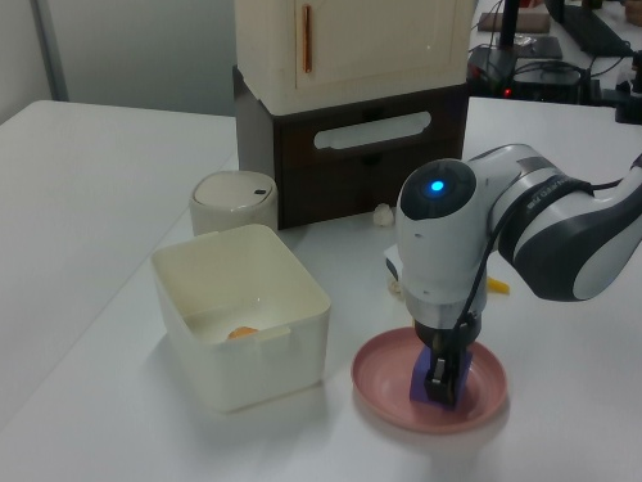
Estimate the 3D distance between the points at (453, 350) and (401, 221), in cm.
20.4
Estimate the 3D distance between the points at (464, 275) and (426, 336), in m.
0.122
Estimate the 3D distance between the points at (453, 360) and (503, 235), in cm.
20.4
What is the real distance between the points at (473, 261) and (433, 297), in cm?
5.9
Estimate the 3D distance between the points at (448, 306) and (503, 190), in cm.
12.9
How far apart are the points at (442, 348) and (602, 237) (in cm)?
23.6
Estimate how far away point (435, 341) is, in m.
0.872
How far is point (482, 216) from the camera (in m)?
0.739
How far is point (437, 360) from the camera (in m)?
0.902
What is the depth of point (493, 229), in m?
0.764
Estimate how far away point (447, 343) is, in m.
0.869
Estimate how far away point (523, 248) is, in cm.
73.1
